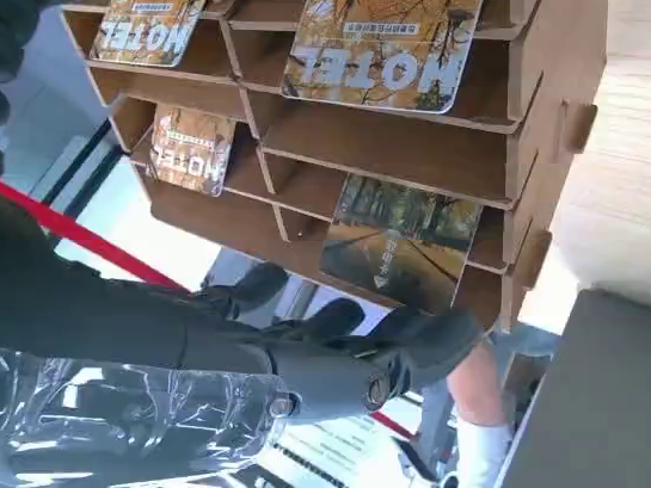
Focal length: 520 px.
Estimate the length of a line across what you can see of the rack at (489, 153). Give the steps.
Physical size ≈ 21.4 cm
Edges: (103, 101), (591, 124)
Size in the image = √((591 − 103)² + (124 − 101)²) = 489 px
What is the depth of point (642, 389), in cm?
35.4
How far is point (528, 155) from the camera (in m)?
0.142
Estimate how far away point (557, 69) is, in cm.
14.8
